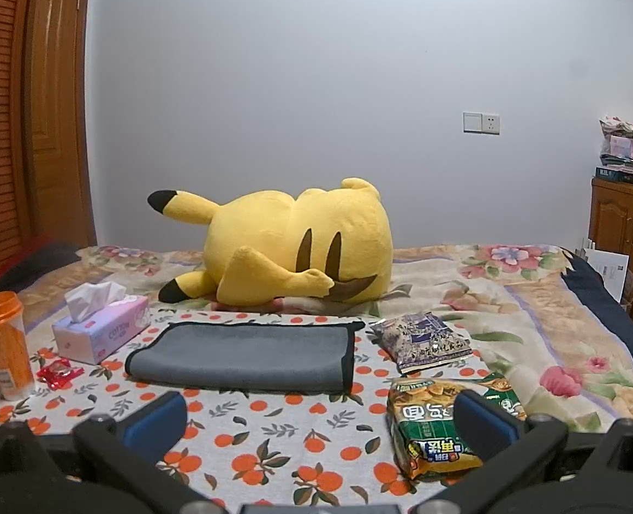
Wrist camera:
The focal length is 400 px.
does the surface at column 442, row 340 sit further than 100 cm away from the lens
no
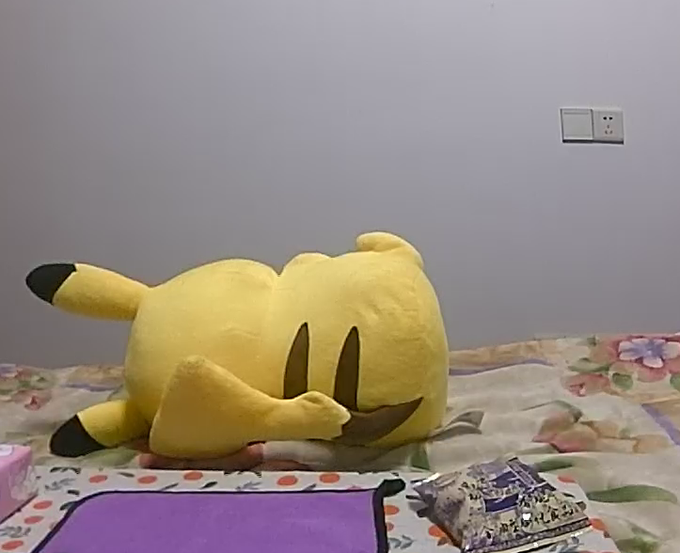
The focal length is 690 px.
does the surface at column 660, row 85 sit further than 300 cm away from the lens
no
